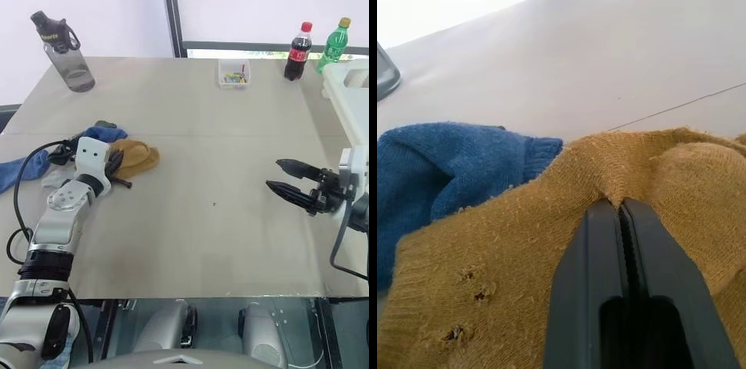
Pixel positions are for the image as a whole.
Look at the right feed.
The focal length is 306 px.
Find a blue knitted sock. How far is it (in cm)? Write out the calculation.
Pixel: (434, 185)
Edges: (385, 132), (446, 214)
Size in the image = √((446 − 385)² + (214 − 132)²) = 102 px
Physical size ≈ 3.9 cm
Depth = focal length × physical size ÷ size in the image = 306 × 3.9 ÷ 102 = 11.7 cm
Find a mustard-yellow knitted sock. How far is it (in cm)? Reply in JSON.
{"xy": [529, 239], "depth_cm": 10.2}
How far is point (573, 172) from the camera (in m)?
0.11
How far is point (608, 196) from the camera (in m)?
0.10
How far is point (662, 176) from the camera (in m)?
0.11
